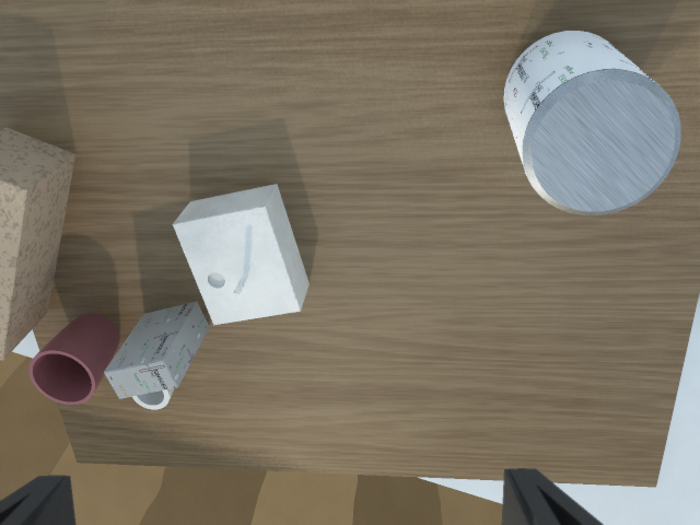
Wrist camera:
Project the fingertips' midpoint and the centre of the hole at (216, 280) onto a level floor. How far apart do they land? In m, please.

~0.188 m.

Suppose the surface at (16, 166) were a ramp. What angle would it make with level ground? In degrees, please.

~90 deg.

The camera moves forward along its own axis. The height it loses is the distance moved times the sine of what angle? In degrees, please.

~61 deg.

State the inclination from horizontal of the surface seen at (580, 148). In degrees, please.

~0 deg.

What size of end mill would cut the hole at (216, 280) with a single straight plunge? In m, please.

~0.013 m.

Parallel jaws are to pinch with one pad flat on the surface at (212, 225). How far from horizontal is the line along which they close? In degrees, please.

~90 deg.

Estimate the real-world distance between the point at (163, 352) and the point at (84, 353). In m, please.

~0.073 m.

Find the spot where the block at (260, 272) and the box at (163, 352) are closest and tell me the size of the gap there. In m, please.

~0.025 m.

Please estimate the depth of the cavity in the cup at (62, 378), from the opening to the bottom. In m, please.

~0.052 m.

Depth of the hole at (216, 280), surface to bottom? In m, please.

~0.004 m.

